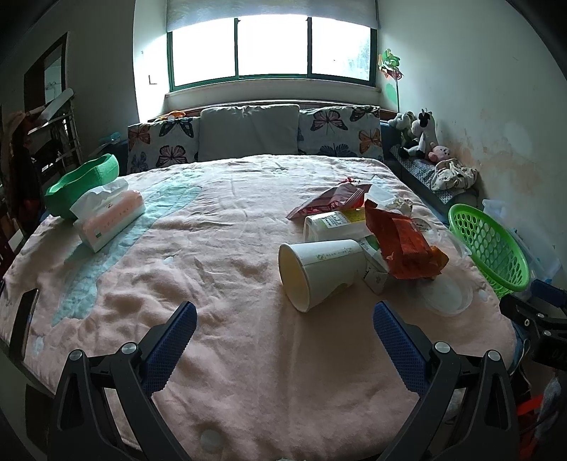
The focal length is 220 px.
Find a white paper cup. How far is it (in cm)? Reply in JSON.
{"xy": [315, 271], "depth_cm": 20.2}
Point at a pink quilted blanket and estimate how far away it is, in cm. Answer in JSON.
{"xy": [286, 383], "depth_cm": 16.7}
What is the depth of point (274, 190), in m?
0.447
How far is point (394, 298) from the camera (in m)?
0.237
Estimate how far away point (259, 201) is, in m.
0.415
